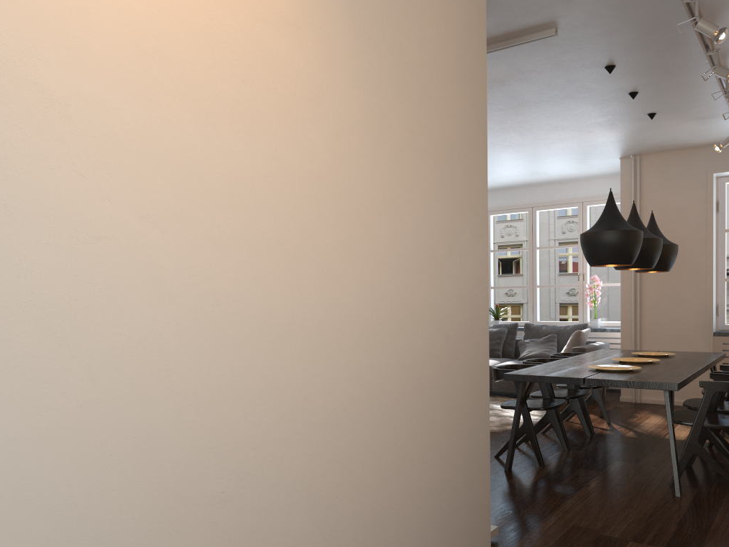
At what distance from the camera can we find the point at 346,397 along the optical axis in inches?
75.0

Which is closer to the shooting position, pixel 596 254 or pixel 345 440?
pixel 345 440

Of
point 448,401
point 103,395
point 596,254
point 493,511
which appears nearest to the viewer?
point 103,395

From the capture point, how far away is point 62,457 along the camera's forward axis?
118 cm

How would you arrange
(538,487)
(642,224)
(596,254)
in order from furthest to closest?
1. (642,224)
2. (596,254)
3. (538,487)

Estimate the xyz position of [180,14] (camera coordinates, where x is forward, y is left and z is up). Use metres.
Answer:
(1.46, 0.41, 0.58)

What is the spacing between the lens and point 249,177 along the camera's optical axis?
1614mm

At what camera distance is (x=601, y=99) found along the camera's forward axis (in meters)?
5.25

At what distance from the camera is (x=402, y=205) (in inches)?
87.0

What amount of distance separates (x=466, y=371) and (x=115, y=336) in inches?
63.2

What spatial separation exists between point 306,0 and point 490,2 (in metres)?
2.04

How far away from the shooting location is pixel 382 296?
2.09 metres

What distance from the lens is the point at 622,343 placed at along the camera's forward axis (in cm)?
726

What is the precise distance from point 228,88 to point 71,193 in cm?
51

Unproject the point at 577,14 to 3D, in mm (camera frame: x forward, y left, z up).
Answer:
(3706, -1202, 1458)

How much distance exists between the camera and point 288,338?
1.71 meters

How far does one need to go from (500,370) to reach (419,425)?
257 cm

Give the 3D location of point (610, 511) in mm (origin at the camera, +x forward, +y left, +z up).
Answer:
(3434, -1361, -1317)

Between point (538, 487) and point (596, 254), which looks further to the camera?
point (596, 254)

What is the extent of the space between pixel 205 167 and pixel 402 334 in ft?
3.16

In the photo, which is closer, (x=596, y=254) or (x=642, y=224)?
(x=596, y=254)

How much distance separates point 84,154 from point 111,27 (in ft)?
0.89

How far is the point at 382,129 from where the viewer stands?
2.12 metres
